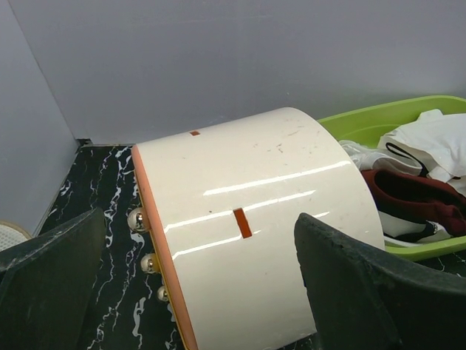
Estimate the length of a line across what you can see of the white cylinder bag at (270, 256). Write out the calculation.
Real size ≈ 20.3 cm
Endpoints: (212, 126), (306, 335)
Size in pixels = √((306 − 212)² + (335 − 126)²) = 229 px
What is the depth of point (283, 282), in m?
0.231
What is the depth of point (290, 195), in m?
0.242
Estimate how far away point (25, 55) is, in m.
0.560
